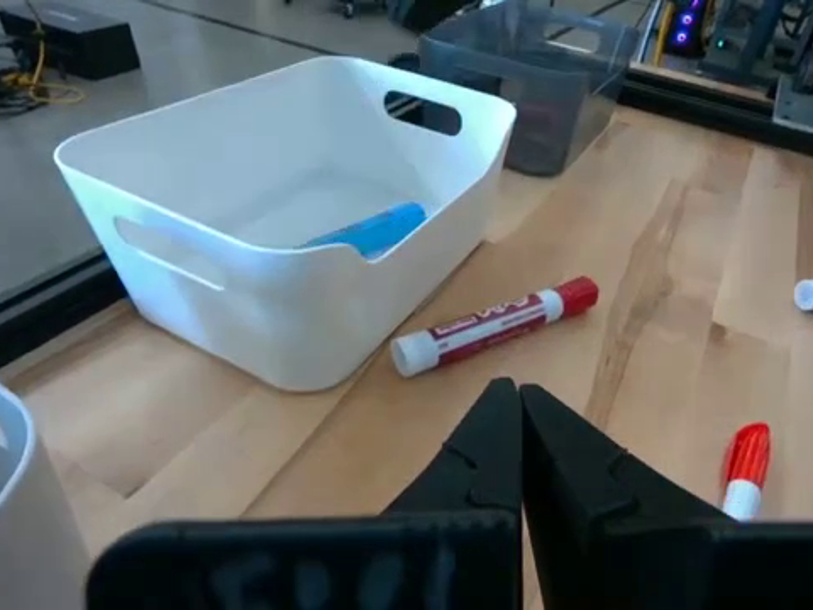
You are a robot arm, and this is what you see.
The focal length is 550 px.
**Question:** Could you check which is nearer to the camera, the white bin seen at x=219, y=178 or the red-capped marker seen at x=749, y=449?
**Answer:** red-capped marker

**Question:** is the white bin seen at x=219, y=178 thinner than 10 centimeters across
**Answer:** no

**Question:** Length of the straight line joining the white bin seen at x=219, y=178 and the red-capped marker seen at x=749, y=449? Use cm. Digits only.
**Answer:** 29.7

